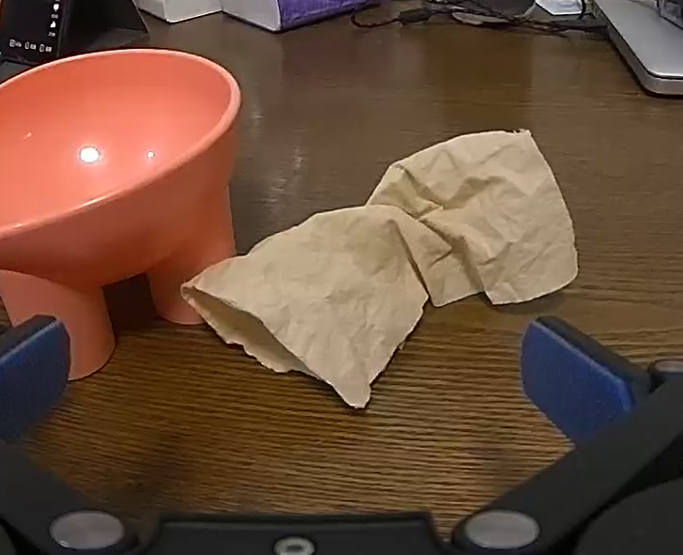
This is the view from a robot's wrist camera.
depth from camera for the surface at <230, 3> 63.7 cm.
Which is closest to the camera between the surface at <40, 47> and the surface at <387, 365>? The surface at <387, 365>.
Need the farther of the surface at <61, 170> and the surface at <296, 421> from the camera. The surface at <61, 170>.
need distance the surface at <387, 365> to the surface at <61, 170> 17.9 cm.
i need the depth for the surface at <513, 176> 26.5 cm.
depth of the surface at <229, 420> 25.5 cm.
How far off is the surface at <230, 3> from the surface at <513, 176>? 46.8 cm.
How far is the surface at <40, 47> to the surface at <229, 420>? 44.6 cm.
